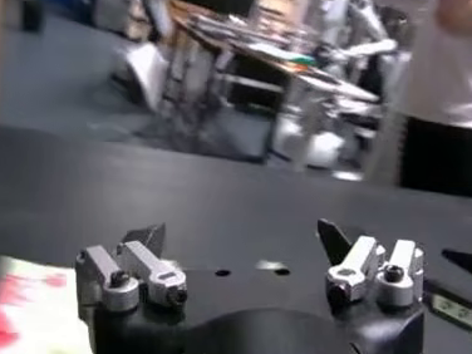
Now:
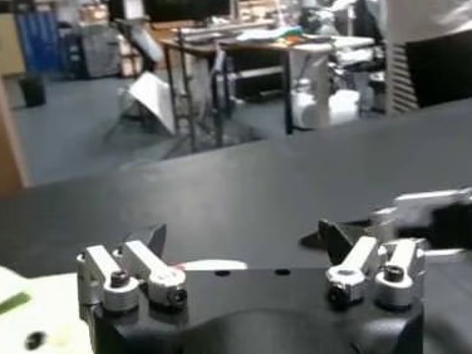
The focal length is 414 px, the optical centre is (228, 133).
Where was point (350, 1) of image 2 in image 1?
[366, 52]
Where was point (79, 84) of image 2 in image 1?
[80, 28]
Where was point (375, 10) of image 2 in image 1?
[386, 71]
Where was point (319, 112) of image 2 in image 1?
[301, 145]
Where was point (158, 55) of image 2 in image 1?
[167, 31]
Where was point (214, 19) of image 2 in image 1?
[232, 17]
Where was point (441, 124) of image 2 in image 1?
[418, 213]
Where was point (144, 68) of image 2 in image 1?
[149, 37]
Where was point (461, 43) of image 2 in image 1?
[461, 138]
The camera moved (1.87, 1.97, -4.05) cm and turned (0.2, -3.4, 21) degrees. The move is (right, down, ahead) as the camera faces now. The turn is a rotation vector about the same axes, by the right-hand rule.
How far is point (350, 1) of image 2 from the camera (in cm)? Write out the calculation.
In image 1: (366, 52)
Lens distortion: small
Without the rotation = (366, 52) rotated by (-0.2, 3.4, -21) degrees = (354, 3)
Parallax in x = 354 - 350 = 4 px, too small to triangulate
Estimated depth ≈ 268.8 cm
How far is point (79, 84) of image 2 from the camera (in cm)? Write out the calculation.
In image 1: (80, 28)
Lens distortion: small
Without the rotation = (80, 28) rotated by (-0.2, 3.4, -21) degrees = (80, 86)
Parallax in y = 86 - 84 = 2 px, too small to triangulate
Estimated depth ≈ 581.1 cm
